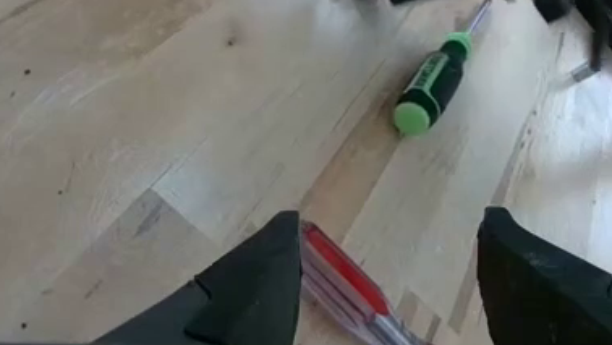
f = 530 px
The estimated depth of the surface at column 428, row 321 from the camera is 28.0 centimeters.
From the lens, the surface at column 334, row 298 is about 23.9 centimeters away.
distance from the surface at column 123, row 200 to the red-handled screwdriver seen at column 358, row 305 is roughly 11.0 centimeters
